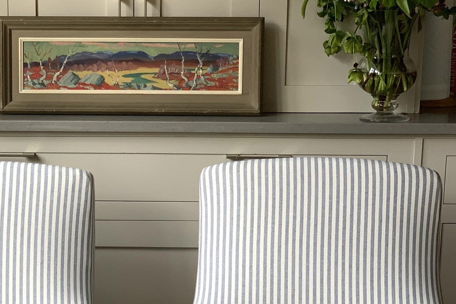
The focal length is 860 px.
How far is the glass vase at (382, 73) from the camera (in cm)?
266.2
